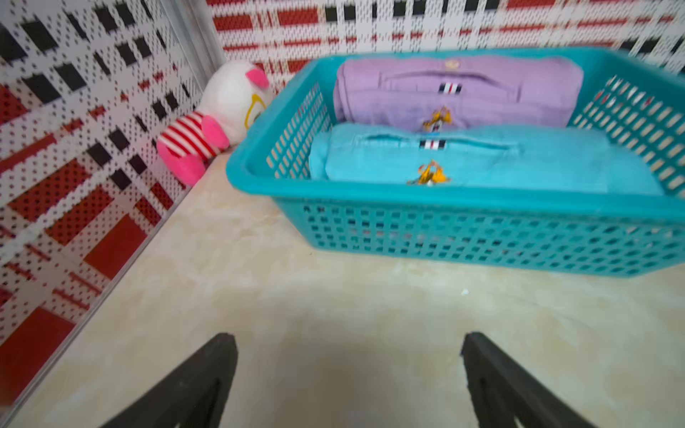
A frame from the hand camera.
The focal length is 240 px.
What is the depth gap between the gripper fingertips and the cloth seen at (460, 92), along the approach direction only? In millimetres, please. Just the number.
217

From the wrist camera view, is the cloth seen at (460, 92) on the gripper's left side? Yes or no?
no

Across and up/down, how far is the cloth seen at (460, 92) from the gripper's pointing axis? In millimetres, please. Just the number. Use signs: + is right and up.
[+121, +78]

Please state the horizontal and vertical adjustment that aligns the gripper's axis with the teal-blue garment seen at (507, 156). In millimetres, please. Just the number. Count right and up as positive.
[+124, +40]

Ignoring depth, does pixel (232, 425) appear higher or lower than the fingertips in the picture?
lower

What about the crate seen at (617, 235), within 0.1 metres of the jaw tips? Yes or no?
no

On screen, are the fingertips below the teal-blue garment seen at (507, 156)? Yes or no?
yes

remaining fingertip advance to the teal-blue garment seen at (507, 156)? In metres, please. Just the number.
0.120

